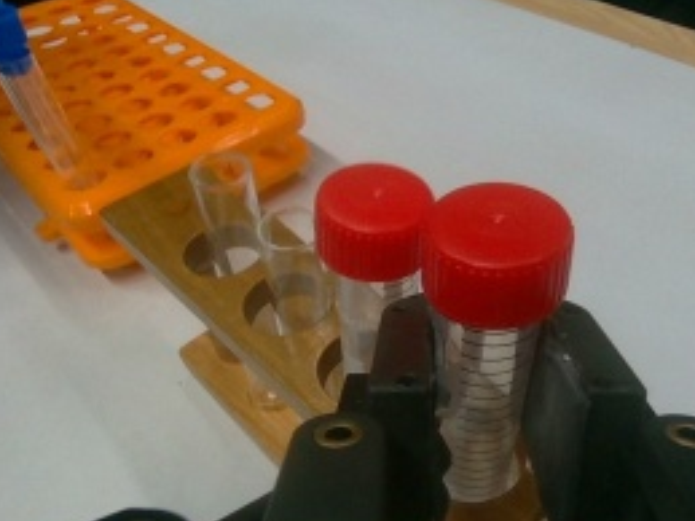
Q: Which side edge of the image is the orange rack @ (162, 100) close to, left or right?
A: Left.
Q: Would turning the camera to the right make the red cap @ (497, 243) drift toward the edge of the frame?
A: No.
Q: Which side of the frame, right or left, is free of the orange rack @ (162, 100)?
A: Right.
